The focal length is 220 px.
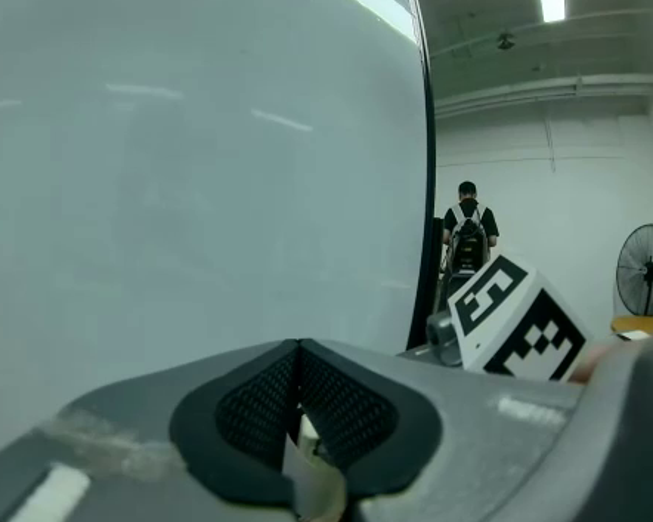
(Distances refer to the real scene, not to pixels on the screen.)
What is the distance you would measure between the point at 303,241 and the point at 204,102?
0.414ft

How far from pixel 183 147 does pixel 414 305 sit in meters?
0.317

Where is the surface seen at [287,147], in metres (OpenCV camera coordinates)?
(-0.028, -0.087, 0.154)

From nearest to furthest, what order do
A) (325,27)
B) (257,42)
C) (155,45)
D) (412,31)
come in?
(155,45) → (257,42) → (325,27) → (412,31)

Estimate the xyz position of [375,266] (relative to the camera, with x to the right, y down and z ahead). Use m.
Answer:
(0.054, 0.007, 0.245)

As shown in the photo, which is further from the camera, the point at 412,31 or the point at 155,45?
the point at 412,31

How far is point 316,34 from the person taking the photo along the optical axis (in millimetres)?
149

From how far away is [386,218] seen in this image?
24.4 centimetres

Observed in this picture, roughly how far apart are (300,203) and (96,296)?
0.502 feet

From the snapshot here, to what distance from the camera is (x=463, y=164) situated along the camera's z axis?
9.368 ft

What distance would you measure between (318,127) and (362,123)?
61 millimetres

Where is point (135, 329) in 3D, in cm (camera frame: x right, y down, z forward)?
(-11.2, 4.6, 10.6)

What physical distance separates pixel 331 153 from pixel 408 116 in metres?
0.149

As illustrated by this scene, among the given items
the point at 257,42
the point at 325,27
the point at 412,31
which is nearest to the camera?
the point at 257,42

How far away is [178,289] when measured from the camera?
0.120 m

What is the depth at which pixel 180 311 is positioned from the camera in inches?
4.86

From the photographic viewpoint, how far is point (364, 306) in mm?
243

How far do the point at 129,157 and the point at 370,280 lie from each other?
23.3 centimetres

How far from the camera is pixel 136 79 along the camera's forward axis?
7.5cm

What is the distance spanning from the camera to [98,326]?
0.090m

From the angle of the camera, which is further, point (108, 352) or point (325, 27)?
point (325, 27)

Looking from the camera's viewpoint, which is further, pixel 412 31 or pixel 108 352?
pixel 412 31

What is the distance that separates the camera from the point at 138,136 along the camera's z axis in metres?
0.087
